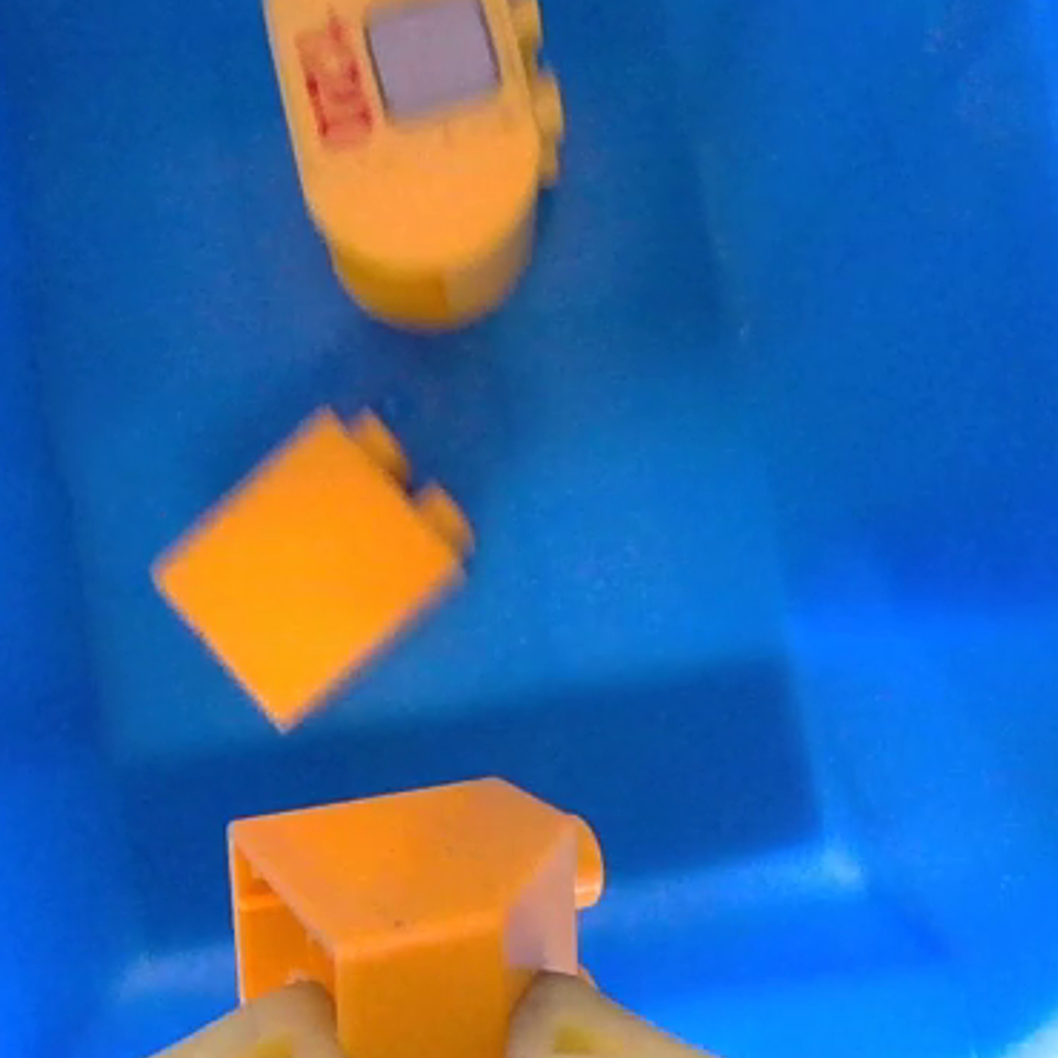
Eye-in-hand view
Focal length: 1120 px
**Question:** How wide is the yellow-orange lego @ (315,559), for grasping purposes? A rough figure will do.
**Answer:** 40 mm

